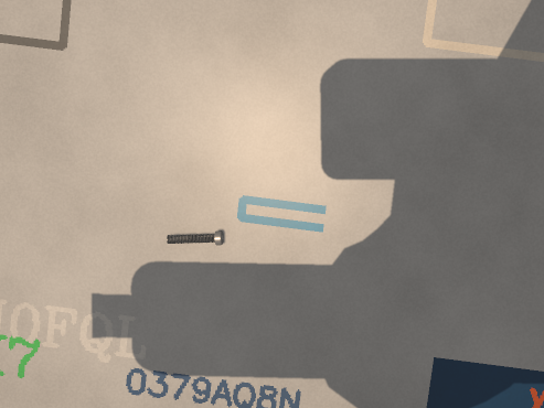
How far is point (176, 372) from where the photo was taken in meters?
0.192

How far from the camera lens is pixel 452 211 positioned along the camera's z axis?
0.573 feet

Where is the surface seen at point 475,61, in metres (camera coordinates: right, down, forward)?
(0.064, -0.045, 0.168)

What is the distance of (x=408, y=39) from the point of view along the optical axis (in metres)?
0.170

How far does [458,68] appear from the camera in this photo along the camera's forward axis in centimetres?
16.9

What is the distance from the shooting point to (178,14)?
0.583 ft

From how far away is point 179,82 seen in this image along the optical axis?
0.591ft

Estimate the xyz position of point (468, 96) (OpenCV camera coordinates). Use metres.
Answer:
(0.063, -0.034, 0.170)

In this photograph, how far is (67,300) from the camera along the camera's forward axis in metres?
0.193

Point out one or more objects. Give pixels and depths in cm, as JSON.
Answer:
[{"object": "bolt", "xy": [196, 238], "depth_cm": 18.2}]

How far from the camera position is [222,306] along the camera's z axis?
0.615ft
